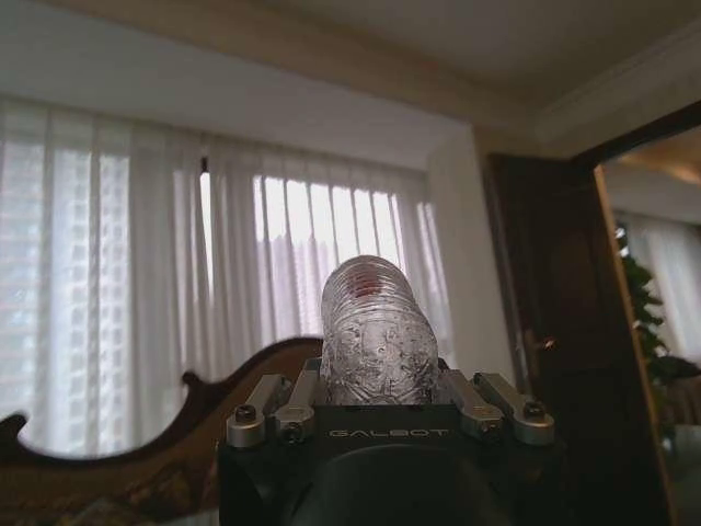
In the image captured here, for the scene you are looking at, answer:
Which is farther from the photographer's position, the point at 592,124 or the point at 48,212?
the point at 592,124

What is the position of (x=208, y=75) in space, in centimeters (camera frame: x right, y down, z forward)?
(-64.1, -86.0, 191.0)

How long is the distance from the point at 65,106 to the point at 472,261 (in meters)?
2.305

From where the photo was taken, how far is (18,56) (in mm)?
1703

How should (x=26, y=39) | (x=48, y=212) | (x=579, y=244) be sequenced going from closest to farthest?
(x=26, y=39)
(x=48, y=212)
(x=579, y=244)

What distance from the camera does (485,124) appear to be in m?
2.629

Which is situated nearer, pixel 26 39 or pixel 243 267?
pixel 26 39

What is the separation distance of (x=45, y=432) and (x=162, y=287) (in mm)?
814

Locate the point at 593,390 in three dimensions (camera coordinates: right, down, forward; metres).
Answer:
(1.299, 0.661, 2.315)

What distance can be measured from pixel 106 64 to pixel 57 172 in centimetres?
67.2

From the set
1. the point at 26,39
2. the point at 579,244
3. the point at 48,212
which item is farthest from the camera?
the point at 579,244

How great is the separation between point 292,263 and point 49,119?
1.480 meters

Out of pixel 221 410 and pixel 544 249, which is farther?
pixel 544 249

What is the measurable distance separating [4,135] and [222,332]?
141.0cm

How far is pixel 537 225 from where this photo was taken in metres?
2.423

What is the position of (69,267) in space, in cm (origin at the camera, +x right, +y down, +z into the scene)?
(-136.4, -0.2, 206.3)

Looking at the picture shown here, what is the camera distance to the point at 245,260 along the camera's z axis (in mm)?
2588

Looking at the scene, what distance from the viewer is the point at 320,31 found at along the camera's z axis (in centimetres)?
201.2

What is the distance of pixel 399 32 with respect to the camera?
2.082 meters

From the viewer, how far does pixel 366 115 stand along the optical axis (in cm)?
237.0

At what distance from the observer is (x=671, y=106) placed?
7.547 ft

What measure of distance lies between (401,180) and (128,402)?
7.963 feet

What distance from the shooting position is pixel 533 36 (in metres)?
2.185
